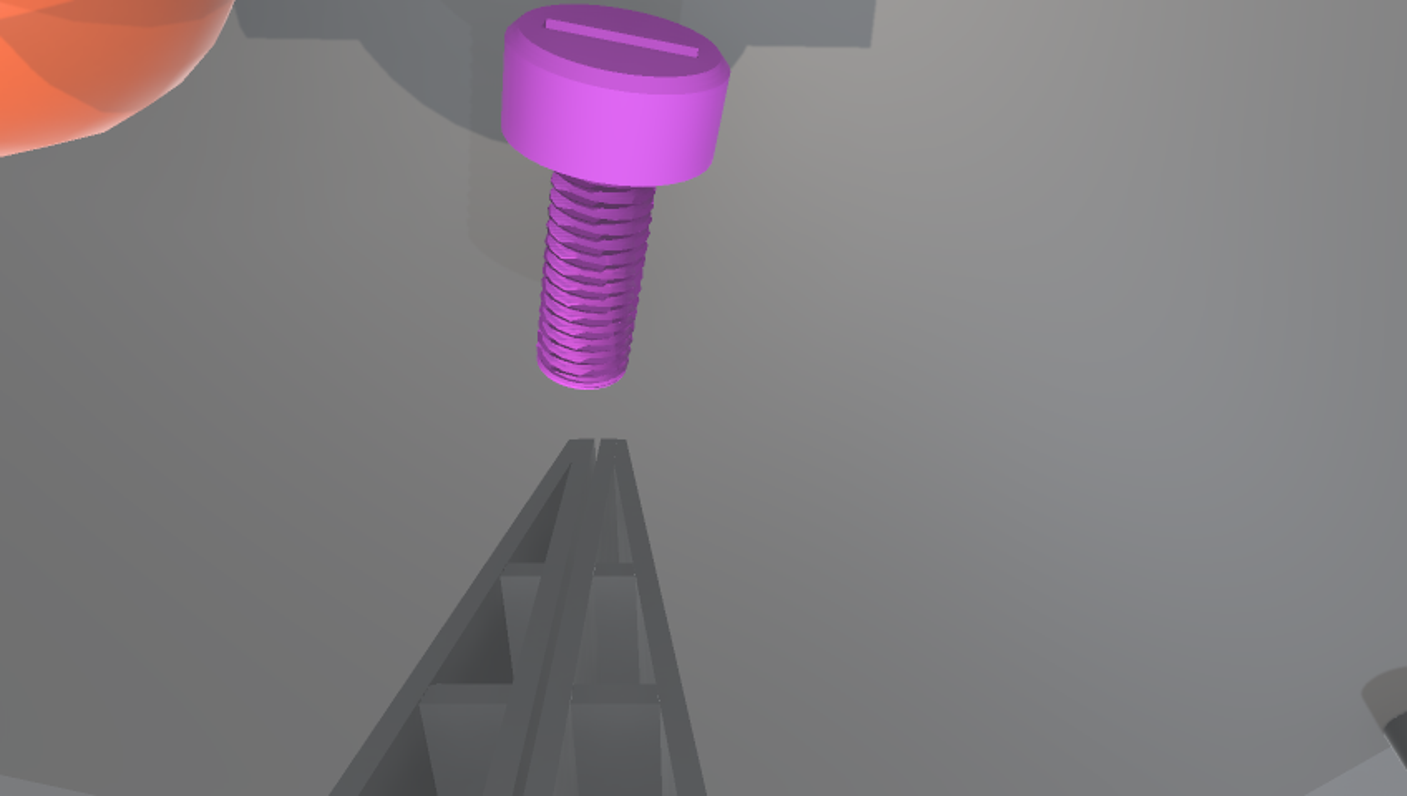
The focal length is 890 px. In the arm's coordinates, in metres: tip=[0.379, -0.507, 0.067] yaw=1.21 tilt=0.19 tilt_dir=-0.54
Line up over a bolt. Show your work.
Bolt: pixel (606, 130)
Where the gripper would land: (654, 190)
Gap right in the image: about -0.003 m
Gap up in the image: about 0.022 m
Image right, in the arm's axes = (cos(yaw), sin(yaw)) = (cos(1.21), sin(1.21)) = (0.353, 0.936)
Image up, in the arm's axes = (-sin(yaw), cos(yaw)) = (-0.936, 0.353)
Move = gap right * image right + gap up * image up = -0.003 * (0.353, 0.936) + 0.022 * (-0.936, 0.353) = (-0.022, 0.005) m
Goal = tip + move = (0.379, -0.507) + (-0.022, 0.005) = (0.357, -0.502) m
Distance to move = sqrt((-0.022)^2 + 0.005^2) = 0.023 m
Lined up before moving (within 0.02 m)? 0.023 >= 0.02, so no
